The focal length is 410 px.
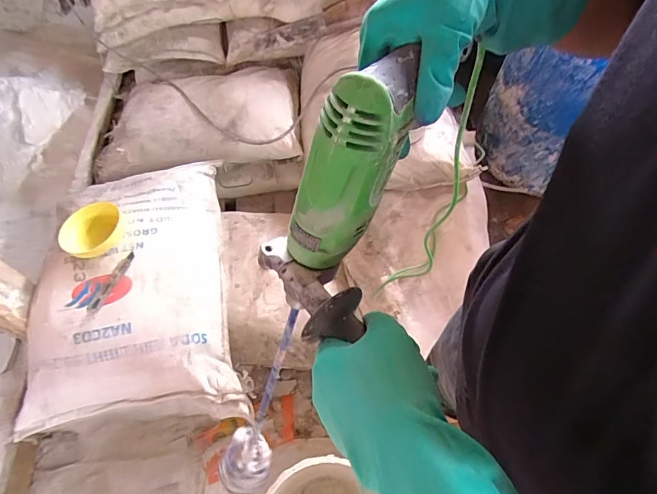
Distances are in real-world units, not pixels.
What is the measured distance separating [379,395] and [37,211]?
173.4cm

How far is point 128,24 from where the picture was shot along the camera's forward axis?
1.38 m

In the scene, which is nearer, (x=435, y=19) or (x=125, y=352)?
(x=435, y=19)

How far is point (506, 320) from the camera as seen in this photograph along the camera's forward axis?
330mm

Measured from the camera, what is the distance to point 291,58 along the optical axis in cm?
160.7

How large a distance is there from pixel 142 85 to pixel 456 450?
5.357 ft

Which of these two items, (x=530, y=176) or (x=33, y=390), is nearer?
(x=33, y=390)

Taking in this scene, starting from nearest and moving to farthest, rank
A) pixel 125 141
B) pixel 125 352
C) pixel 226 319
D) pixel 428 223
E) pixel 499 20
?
pixel 499 20 < pixel 125 352 < pixel 226 319 < pixel 428 223 < pixel 125 141

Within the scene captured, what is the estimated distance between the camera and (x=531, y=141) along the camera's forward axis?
1.50 meters

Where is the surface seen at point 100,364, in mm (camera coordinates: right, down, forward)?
(-497, 255, 884)

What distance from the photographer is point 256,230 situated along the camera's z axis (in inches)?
48.15

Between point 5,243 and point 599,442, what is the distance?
184.6 cm

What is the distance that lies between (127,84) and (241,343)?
51.68 inches

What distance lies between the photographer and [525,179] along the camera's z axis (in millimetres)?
1655

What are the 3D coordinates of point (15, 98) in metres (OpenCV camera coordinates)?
(-1.199, -0.569, 1.556)

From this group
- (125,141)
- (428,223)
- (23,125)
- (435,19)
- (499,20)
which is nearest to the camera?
(435,19)

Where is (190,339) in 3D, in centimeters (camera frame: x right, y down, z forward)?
(-30.9, 20.7, 91.1)

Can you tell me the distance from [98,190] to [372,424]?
1.19m

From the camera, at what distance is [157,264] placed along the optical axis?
37.72 inches

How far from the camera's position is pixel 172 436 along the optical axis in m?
1.24

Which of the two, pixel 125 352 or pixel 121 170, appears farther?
pixel 121 170

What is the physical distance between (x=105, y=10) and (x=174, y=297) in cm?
103.9

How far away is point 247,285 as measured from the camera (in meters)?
1.13
